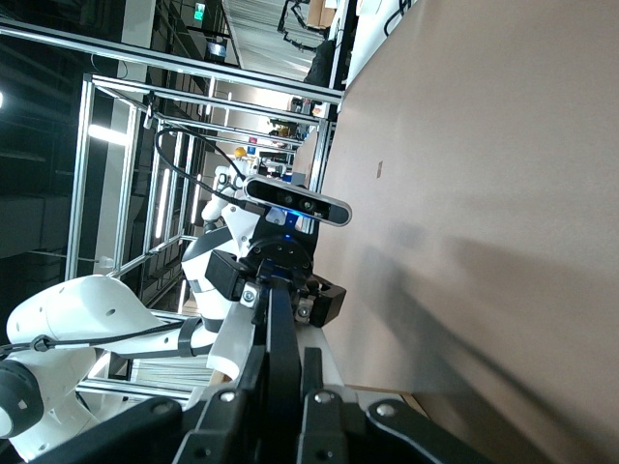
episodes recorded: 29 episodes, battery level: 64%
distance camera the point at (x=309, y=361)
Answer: Roughly 14.5 centimetres
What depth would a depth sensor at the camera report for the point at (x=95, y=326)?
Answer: Roughly 50.0 centimetres
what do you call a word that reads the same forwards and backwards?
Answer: it's called a palindrome.
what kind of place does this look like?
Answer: an indoor robotics lab or workshop
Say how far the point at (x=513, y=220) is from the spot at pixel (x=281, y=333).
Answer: Roughly 20.1 centimetres
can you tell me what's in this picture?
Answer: a sideways view past black gripper parts shows a white robot arm with a camera mounted on it, next to a plain brown surface and a silvery frame.
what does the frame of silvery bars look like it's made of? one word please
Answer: metal
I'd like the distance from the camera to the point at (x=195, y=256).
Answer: Roughly 43.2 centimetres
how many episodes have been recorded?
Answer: 29 episodes
